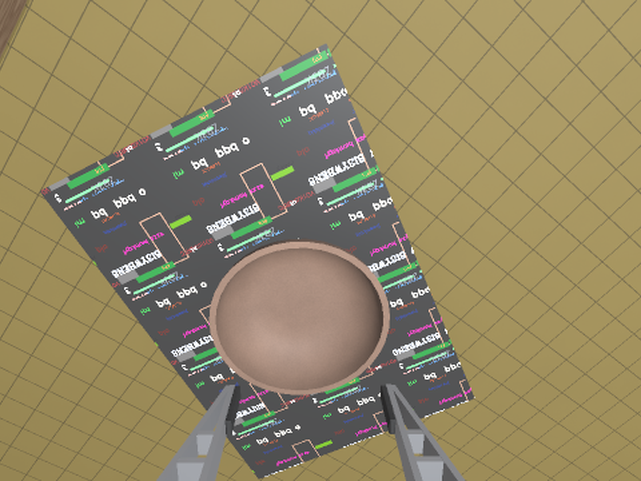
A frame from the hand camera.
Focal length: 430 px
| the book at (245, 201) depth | 20 cm |
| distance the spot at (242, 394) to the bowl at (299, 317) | 6 cm |
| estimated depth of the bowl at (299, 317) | 23 cm |
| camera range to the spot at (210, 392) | 25 cm |
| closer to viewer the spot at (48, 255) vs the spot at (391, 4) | the spot at (391, 4) |
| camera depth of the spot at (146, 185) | 20 cm |
